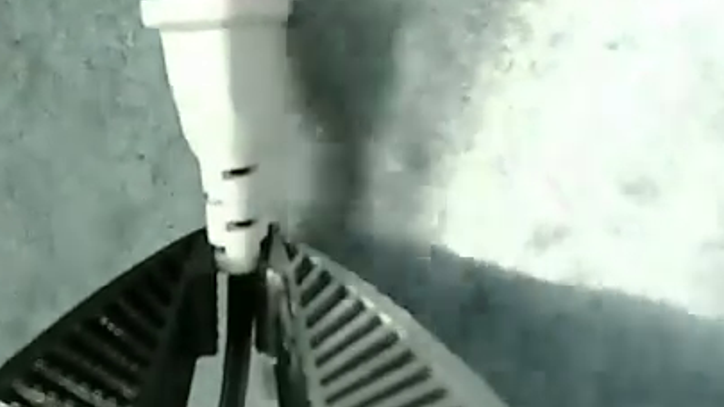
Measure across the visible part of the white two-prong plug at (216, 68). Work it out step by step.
Physical span ≈ 1.8 cm
Edges: (168, 83), (286, 48)
Span in pixels = sqrt((286 - 168)^2 + (83 - 48)^2) = 123 px
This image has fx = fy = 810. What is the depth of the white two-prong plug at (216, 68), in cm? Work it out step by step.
Distance = focal length * physical span / span in pixels = 810 * 1.8 / 123 = 11.9 cm
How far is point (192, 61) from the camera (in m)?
0.111
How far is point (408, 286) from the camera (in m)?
0.121
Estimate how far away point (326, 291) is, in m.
0.109
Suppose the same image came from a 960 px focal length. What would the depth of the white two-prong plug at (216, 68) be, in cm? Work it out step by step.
Distance = focal length * physical span / span in pixels = 960 * 1.8 / 123 = 14.0 cm
